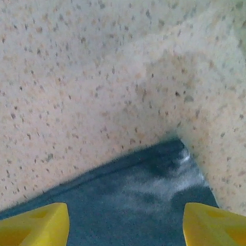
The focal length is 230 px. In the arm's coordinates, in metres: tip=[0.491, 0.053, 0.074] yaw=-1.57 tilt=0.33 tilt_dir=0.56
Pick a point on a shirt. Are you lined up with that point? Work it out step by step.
Shirt: pixel (139, 182)
Where the gripper would land: (140, 166)
Offset right in the image ≈ -0.001 m
Offset up in the image ≈ -0.012 m
Image right, in the arm's axes = (cos(yaw), sin(yaw)) = (cos(-1.57), sin(-1.57)) = (0.001, -1.000)
Image up, in the arm's axes = (-sin(yaw), cos(yaw)) = (1.000, 0.001)
Move = offset right * image right + offset up * image up = -0.001 * (0.001, -1.000) + (-0.012) * (1.000, 0.001) = (-0.012, 0.001) m
New position = tip + move = (0.491, 0.053) + (-0.012, 0.001) = (0.479, 0.054) m
Length of the move = sqrt((-0.012)^2 + 0.001^2) = 0.012 m
Lined up (within 0.02 m)? 0.012 < 0.02, so yes
